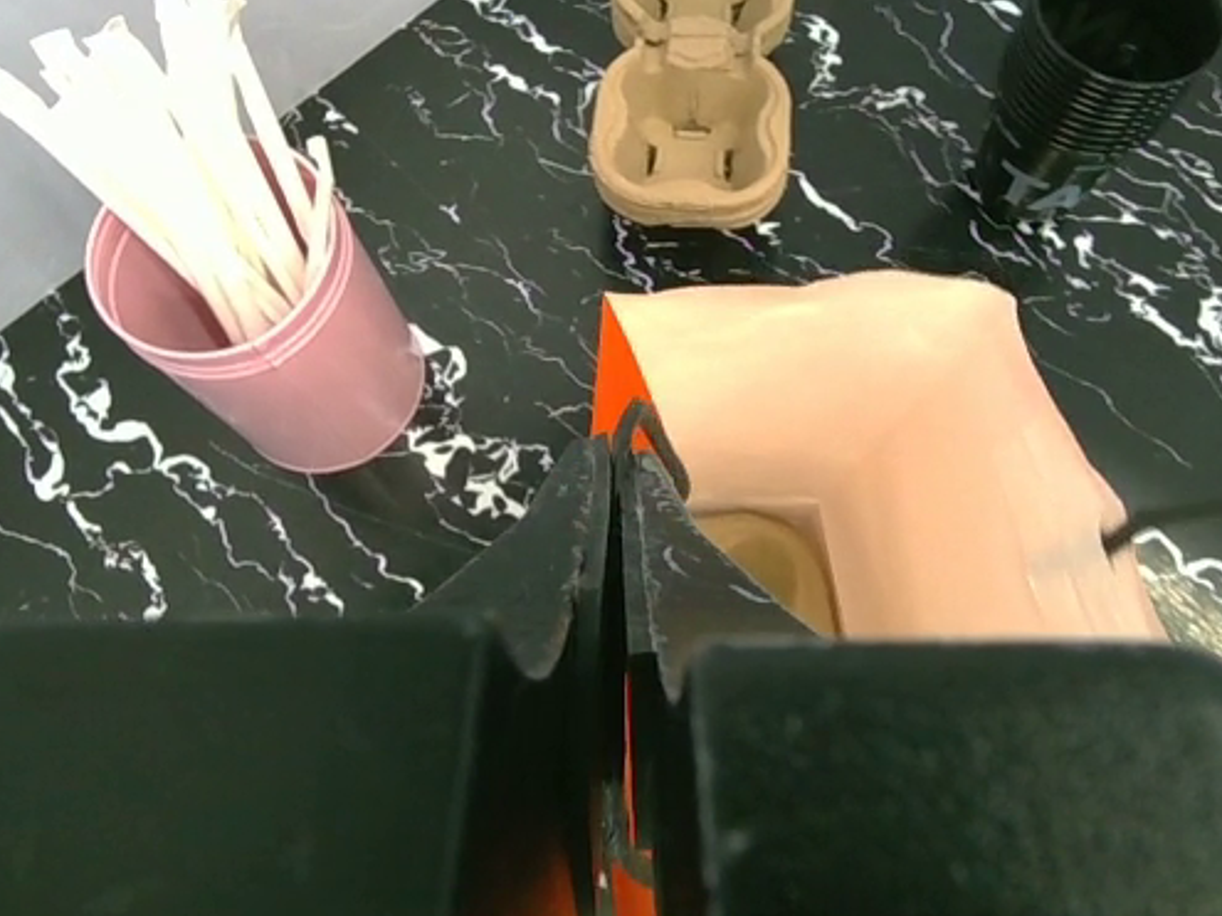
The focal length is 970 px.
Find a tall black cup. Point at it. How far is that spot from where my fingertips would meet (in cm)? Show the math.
Where the fingertips would meet: at (623, 470), depth ≈ 14.9 cm
Tall black cup: at (1122, 20), depth ≈ 49.1 cm
Forward = object depth − fingertip depth = 49.1 − 14.9 = 34.2 cm
Right of the fingertips ≈ 25.2 cm
Down from the fingertips ≈ -18.6 cm
Total distance = √(forward² + right² + down²) = √(34.2² + 25.2² + (-18.6)²) = 46.4 cm
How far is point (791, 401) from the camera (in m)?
0.250
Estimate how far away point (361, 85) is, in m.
0.615
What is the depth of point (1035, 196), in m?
0.525
